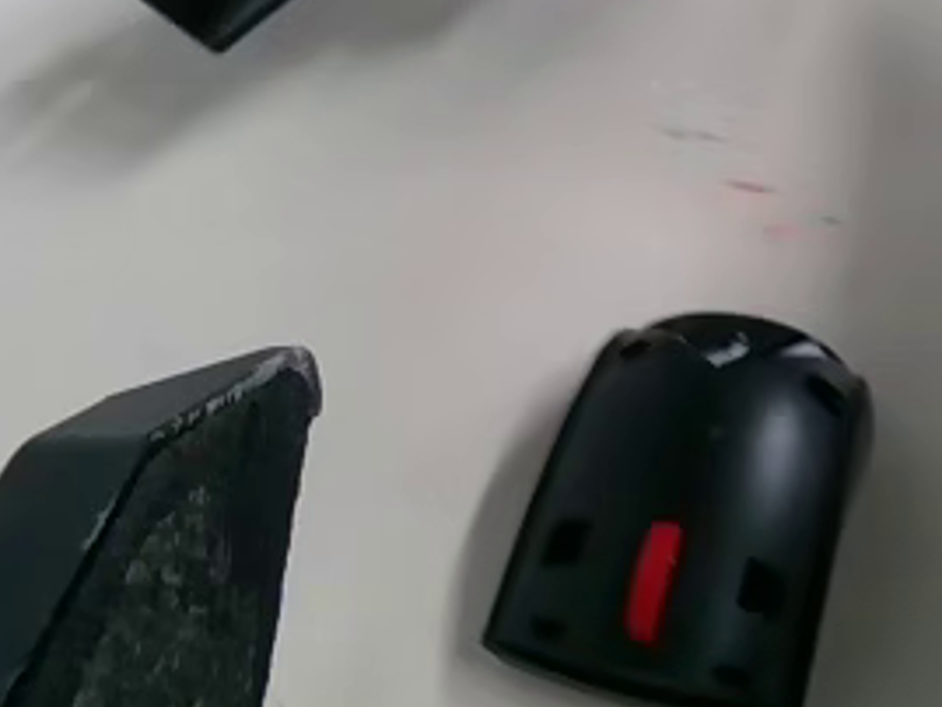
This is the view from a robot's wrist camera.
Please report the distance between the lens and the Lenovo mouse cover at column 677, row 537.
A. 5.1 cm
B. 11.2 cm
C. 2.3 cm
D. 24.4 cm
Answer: D. 24.4 cm
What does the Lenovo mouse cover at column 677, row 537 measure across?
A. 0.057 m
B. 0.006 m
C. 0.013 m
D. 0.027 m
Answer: A. 0.057 m
